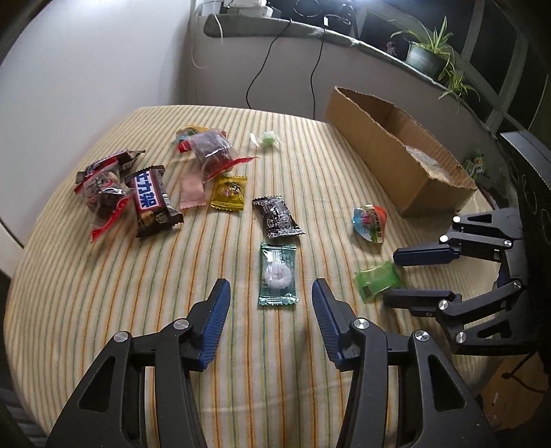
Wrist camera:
1. Looking at this photo, what's the depth of the spot at pixel [323, 405]? Use millimetres. Just the number.
93
2. From this vantage point, how far off is the teal mint packet at [277, 274]? Use millimetres. Just the number.
143
3. Which object has the greater depth, the spot at pixel [201, 139] or the spot at pixel [120, 357]?
spot at pixel [201, 139]
